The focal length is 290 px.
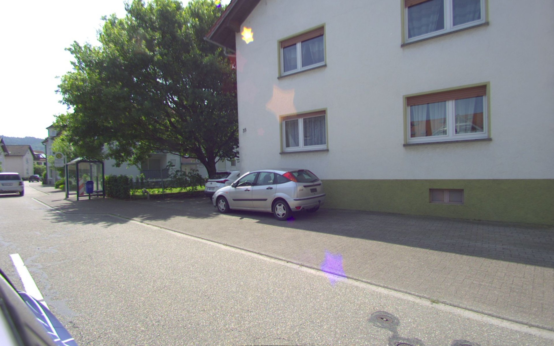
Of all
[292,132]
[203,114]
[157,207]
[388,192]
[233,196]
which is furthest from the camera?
[203,114]

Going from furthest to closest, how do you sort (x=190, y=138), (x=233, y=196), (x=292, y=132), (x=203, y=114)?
1. (x=190, y=138)
2. (x=203, y=114)
3. (x=292, y=132)
4. (x=233, y=196)

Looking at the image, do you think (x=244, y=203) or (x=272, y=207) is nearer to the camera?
(x=272, y=207)

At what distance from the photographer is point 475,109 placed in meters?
7.53

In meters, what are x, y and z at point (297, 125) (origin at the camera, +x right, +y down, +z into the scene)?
(0.92, -1.71, 10.84)

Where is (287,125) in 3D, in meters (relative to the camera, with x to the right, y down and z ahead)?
(0.56, -1.73, 11.07)

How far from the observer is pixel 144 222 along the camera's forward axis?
912 cm

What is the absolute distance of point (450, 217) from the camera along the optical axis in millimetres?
7497

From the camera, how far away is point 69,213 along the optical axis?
11987mm

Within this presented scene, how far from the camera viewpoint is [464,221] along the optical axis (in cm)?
719

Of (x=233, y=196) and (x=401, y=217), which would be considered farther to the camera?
(x=233, y=196)

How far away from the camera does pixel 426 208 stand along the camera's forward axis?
786cm

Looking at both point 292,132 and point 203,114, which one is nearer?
point 292,132

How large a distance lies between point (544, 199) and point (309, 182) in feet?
17.5

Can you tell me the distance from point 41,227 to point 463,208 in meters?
11.9

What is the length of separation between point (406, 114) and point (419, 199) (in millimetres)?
2352

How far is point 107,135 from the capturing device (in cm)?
1489

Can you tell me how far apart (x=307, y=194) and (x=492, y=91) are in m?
5.12

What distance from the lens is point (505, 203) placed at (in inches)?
270

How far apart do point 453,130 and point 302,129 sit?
4591 millimetres

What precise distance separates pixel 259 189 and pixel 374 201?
3502mm

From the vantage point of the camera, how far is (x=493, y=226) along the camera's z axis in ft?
21.9

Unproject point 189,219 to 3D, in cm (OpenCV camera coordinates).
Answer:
(-264, 147, 914)
